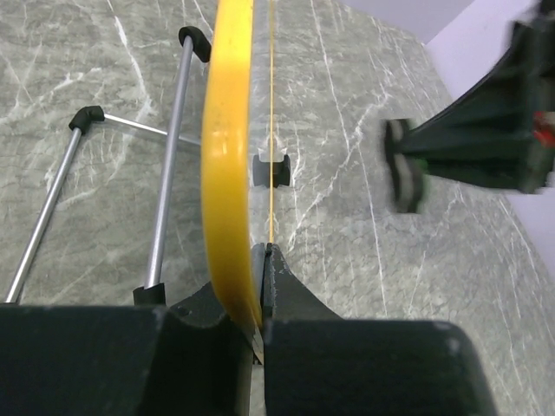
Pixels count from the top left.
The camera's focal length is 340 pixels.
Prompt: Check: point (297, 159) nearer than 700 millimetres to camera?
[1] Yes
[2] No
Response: 1

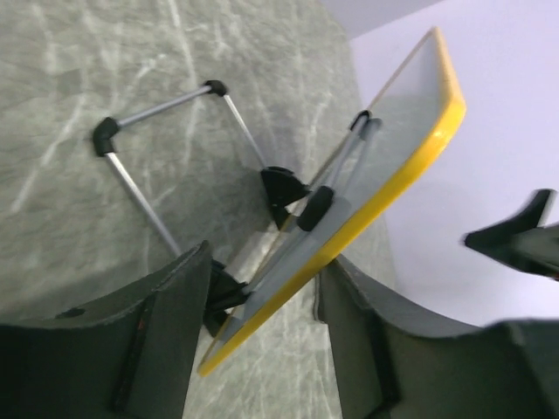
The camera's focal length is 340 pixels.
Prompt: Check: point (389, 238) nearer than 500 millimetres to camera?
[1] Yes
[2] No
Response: 2

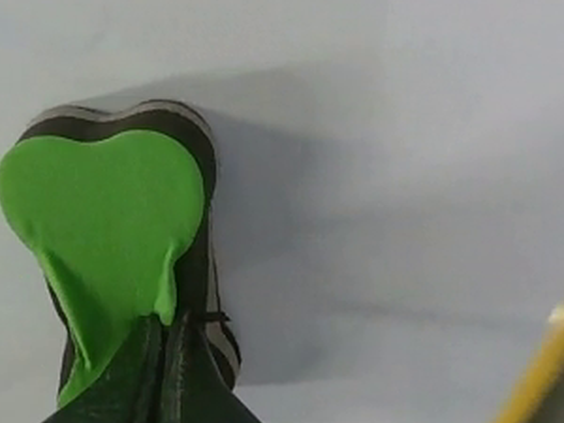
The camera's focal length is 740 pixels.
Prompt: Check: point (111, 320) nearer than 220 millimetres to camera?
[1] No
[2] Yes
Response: 2

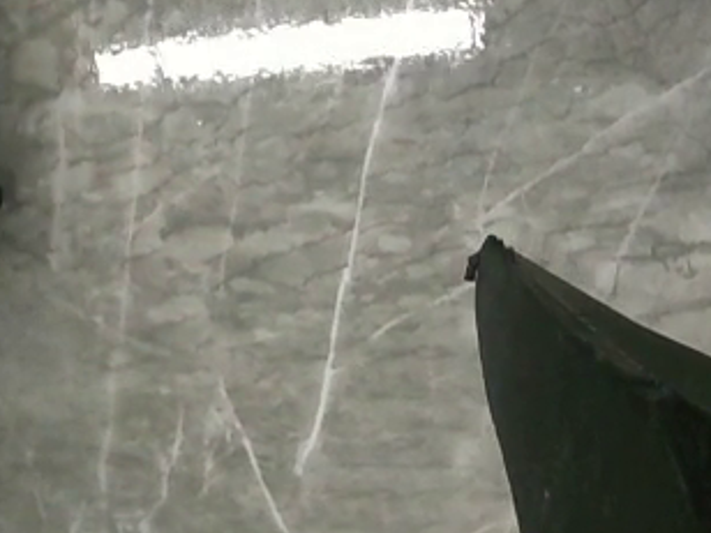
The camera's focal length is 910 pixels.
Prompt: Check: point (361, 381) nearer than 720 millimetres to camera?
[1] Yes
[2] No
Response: 1

